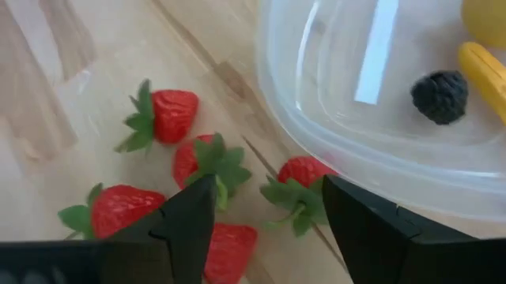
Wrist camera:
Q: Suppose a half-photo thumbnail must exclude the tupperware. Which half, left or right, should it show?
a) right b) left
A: b
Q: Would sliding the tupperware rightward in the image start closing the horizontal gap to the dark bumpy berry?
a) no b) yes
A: b
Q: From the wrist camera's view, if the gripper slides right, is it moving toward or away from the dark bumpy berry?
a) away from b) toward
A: b
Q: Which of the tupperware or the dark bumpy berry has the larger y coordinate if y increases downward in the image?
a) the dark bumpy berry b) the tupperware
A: b
